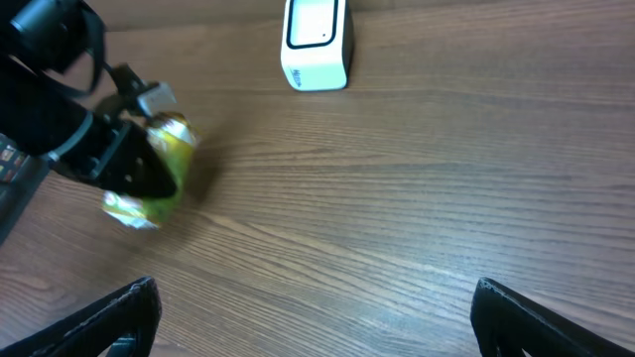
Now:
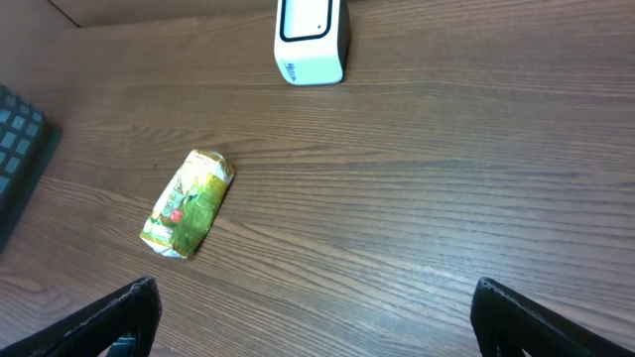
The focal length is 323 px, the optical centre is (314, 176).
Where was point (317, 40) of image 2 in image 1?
[322, 47]
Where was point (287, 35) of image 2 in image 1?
[293, 42]
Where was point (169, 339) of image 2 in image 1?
[175, 336]
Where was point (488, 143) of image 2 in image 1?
[486, 147]
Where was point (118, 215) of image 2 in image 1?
hidden
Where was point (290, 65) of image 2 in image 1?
[295, 72]
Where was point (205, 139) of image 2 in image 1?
[212, 142]
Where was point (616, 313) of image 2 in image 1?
[608, 309]
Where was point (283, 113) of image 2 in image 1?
[288, 117]
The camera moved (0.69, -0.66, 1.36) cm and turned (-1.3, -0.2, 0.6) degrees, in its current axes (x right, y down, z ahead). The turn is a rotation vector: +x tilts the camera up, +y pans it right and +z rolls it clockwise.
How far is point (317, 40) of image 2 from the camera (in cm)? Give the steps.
Same point in image 1: (322, 47)
Lens distortion: small
With the camera's turn undone = (322, 47) rotated by (1.3, 0.2, -0.6) degrees = (322, 38)
Parallax in x = 322 − 317 = 5 px, too small to triangulate
Depth ≈ 40.5 cm
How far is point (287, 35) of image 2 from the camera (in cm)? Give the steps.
Same point in image 1: (293, 42)
Lens distortion: small
With the camera's turn undone = (293, 42) rotated by (1.3, 0.2, -0.6) degrees = (292, 34)
Parallax in x = 292 − 287 = 5 px, too small to triangulate
Depth ≈ 42.3 cm
